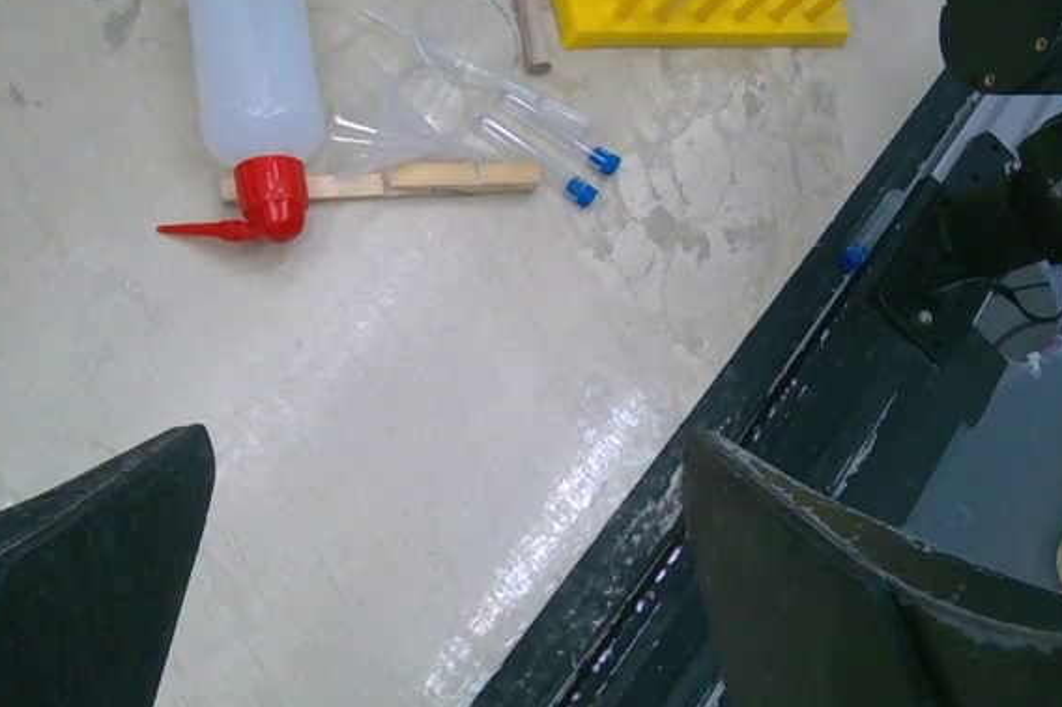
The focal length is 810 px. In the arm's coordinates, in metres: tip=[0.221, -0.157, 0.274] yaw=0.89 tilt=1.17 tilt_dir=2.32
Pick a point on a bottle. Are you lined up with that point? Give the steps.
Bottle: pixel (260, 111)
Spot straight below the gripper: (297, 520)
Error right in the picture ≈ -0.036 m
Error up in the picture ≈ 0.182 m
Picture right, in the arm's axes = (cos(yaw), sin(yaw)) = (cos(0.89), sin(0.89)) = (0.629, 0.777)
Picture up, in the arm's axes = (-sin(yaw), cos(yaw)) = (-0.777, 0.629)
Move = error right * picture right + error up * picture up = -0.036 * (0.629, 0.777) + 0.182 * (-0.777, 0.629) = (-0.164, 0.087) m
Goal = tip + move = (0.221, -0.157) + (-0.164, 0.087) = (0.057, -0.070) m
Distance to move = sqrt((-0.164)^2 + 0.087^2) = 0.186 m
Lined up (within 0.02 m)? 0.186 >= 0.02, so no
